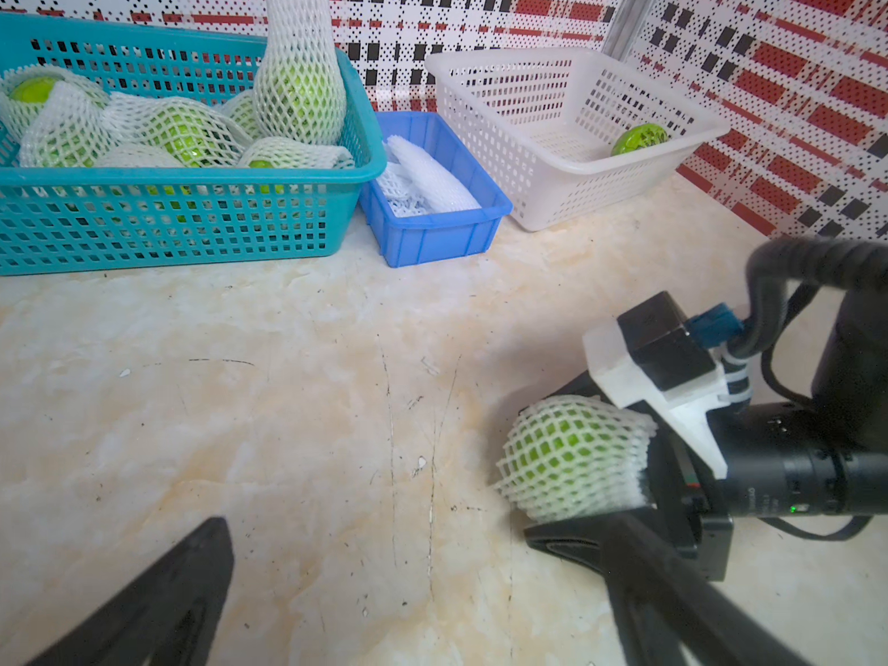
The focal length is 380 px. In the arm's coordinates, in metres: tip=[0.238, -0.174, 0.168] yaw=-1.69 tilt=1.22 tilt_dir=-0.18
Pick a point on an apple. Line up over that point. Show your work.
Apple: at (565, 457)
Going straight down, the gripper lands at: (371, 626)
Gap right in the image ≈ 0.107 m
Gap up in the image ≈ 0.072 m
Image right, in the arm's axes = (cos(yaw), sin(yaw)) = (cos(-1.69), sin(-1.69)) = (-0.119, -0.993)
Image up, in the arm's axes = (-sin(yaw), cos(yaw)) = (0.993, -0.119)
Move = gap right · image right + gap up · image up = 0.107 · (-0.119, -0.993) + 0.072 · (0.993, -0.119) = (0.059, -0.115) m
Goal = tip + move = (0.238, -0.174) + (0.059, -0.115) = (0.297, -0.289) m
Distance to move = √(0.059² + (-0.115)²) = 0.129 m
Lined up already (within 0.02 m)? 0.129 ≥ 0.02, so no
